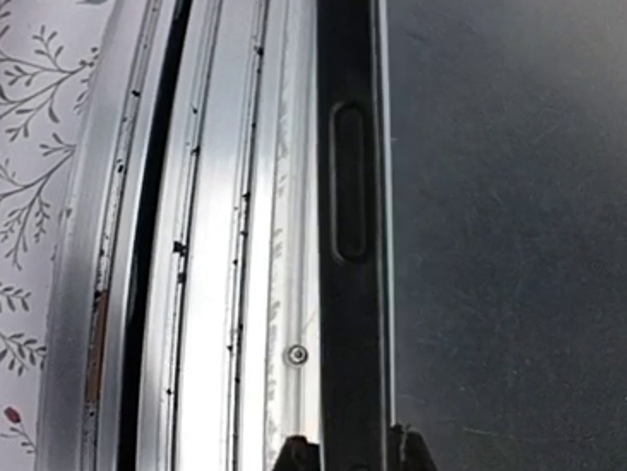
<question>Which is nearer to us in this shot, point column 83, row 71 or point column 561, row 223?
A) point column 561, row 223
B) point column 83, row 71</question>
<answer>B</answer>
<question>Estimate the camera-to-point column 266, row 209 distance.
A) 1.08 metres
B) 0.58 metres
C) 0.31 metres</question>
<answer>C</answer>
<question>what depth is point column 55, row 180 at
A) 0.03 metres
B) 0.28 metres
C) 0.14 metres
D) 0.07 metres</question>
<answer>B</answer>
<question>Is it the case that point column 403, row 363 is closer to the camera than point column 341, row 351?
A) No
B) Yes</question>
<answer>A</answer>
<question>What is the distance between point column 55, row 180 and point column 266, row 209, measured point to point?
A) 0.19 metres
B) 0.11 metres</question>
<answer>B</answer>
